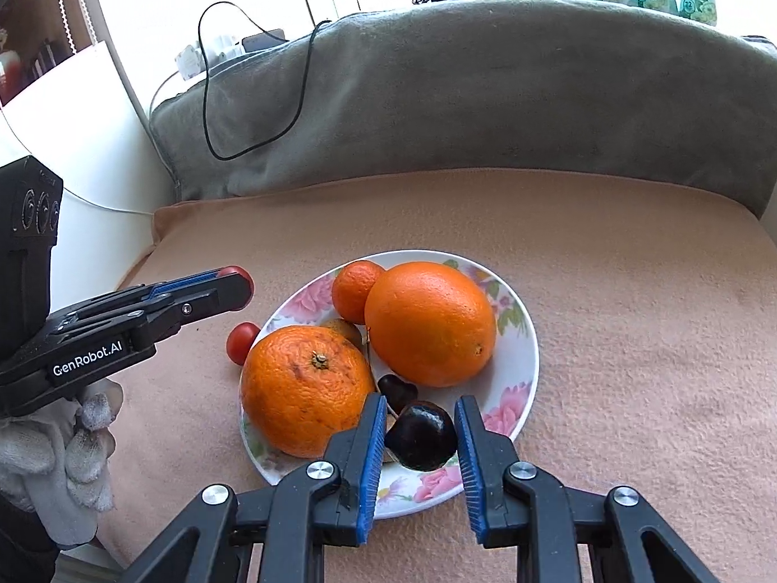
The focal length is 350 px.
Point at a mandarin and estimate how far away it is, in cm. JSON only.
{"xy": [356, 290], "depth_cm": 20.9}
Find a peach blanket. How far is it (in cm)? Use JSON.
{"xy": [666, 328], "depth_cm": 18.6}
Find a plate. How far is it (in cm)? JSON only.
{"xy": [518, 322], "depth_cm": 18.6}
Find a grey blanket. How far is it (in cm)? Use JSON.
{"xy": [470, 87], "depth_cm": 25.1}
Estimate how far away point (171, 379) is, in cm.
25.6
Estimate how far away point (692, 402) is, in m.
0.152
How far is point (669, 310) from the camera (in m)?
0.195
